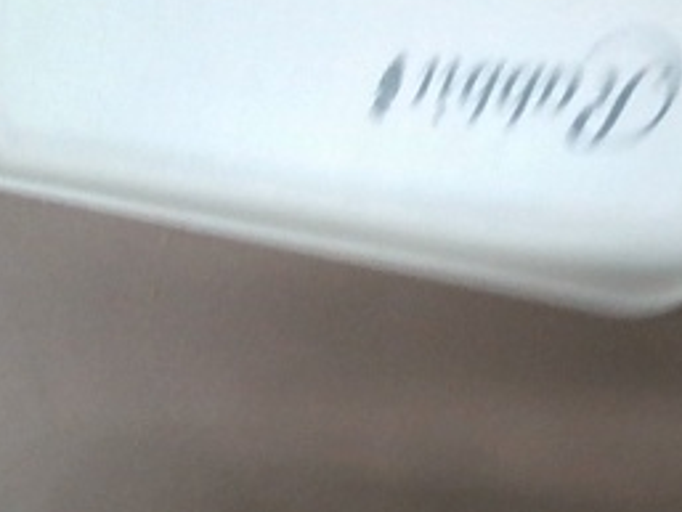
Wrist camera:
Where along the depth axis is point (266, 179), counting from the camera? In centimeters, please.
Roughly 30.9 cm.
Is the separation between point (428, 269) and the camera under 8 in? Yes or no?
No.
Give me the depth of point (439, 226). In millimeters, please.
Roughly 271 mm.
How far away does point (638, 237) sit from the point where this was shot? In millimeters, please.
Roughly 234 mm.
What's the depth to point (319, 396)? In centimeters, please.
Roughly 30.3 cm.
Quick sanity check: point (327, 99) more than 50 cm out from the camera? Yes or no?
No.
